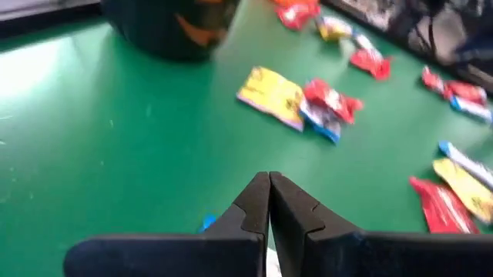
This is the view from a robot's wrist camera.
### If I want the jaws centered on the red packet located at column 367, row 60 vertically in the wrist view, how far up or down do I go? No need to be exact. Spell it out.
Up by four centimetres

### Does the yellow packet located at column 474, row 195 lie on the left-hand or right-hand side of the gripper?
Right

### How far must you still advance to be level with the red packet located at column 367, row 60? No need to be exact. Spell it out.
Thirty-eight centimetres

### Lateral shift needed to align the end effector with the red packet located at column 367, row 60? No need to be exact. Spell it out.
Right by twenty-one centimetres

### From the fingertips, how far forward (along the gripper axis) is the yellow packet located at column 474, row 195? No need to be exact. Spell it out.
Sixteen centimetres

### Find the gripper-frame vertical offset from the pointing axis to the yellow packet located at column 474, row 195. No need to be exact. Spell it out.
Down by eleven centimetres

